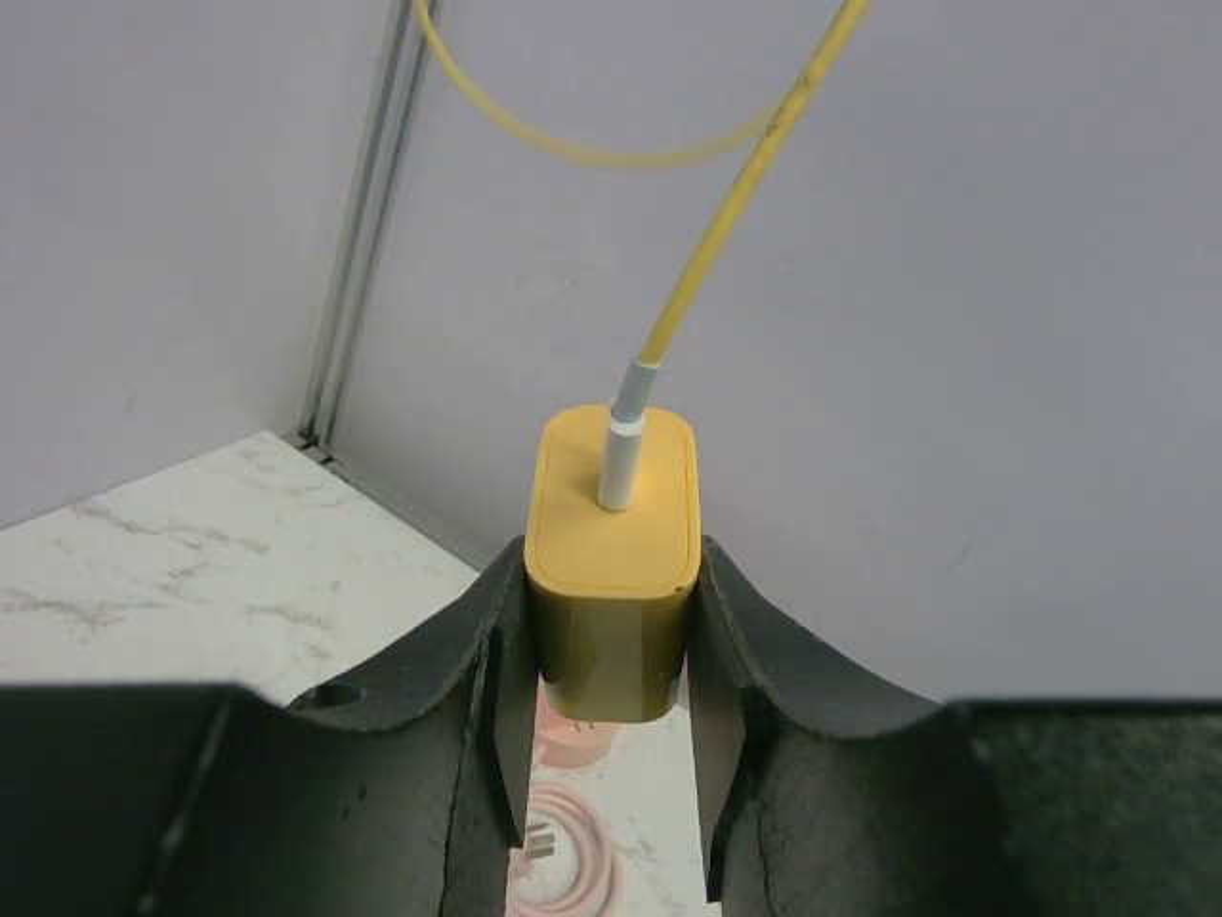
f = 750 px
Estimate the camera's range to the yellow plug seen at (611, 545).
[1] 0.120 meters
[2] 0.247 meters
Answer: [1]
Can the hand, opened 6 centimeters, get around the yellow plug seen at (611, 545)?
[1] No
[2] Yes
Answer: [2]
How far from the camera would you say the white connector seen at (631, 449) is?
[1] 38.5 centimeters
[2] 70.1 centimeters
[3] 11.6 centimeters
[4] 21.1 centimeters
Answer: [3]
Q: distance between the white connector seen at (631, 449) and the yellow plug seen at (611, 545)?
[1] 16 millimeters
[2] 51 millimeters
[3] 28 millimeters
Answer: [1]
